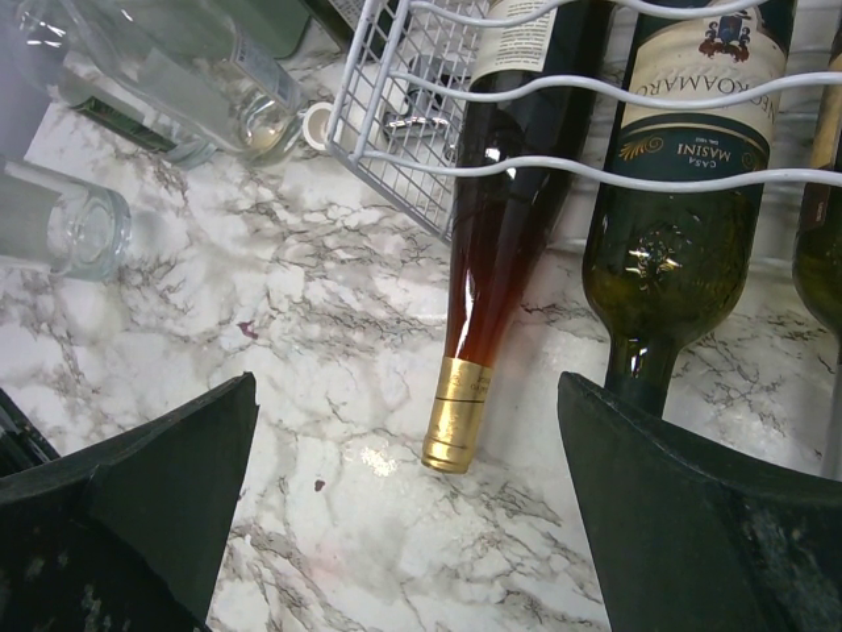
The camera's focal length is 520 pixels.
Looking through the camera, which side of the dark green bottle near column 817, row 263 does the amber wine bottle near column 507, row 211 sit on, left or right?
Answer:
Left
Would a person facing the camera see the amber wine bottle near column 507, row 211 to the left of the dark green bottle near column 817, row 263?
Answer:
No
